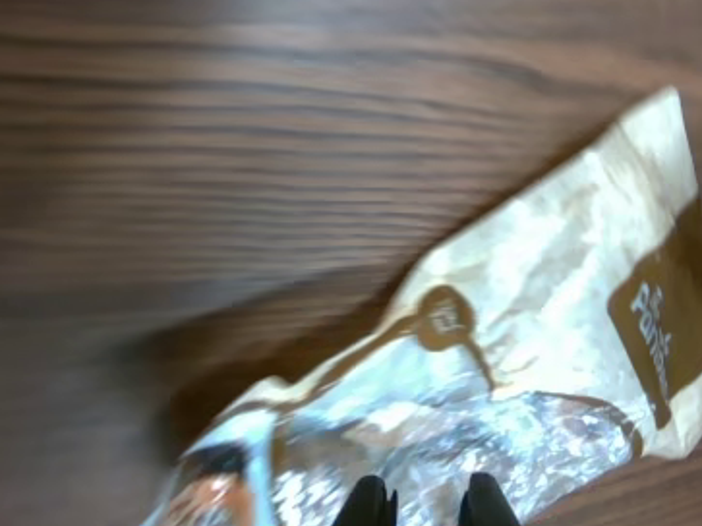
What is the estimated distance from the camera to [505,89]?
0.194 meters

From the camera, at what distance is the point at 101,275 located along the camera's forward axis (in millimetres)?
191

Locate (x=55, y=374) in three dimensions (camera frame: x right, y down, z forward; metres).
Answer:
(-0.089, 0.034, 0.200)

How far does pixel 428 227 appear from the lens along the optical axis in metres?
0.206

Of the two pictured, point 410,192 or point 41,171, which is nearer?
point 41,171

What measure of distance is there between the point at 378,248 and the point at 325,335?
35 millimetres

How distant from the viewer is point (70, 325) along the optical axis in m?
0.195

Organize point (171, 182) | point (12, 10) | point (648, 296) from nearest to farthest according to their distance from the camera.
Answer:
point (12, 10) < point (171, 182) < point (648, 296)

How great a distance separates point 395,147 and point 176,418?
11.5cm

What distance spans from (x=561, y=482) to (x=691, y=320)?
7.9cm

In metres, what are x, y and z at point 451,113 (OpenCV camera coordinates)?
(0.031, -0.046, 0.193)

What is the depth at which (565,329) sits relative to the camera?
20.4cm

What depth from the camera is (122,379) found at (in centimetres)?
20.5

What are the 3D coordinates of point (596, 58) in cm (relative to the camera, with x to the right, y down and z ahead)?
(7.9, -6.5, 19.6)

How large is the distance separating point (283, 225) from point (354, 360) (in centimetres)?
4.8

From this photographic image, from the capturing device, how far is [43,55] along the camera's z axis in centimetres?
16.8

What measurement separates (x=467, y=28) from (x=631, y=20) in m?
0.056

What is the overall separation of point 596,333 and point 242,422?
0.390 feet

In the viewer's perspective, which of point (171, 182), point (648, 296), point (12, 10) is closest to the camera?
point (12, 10)

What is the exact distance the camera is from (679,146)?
0.212 m

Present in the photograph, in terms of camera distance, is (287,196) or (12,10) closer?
(12,10)

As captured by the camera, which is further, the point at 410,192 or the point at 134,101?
the point at 410,192

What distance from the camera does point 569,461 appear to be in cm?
22.4
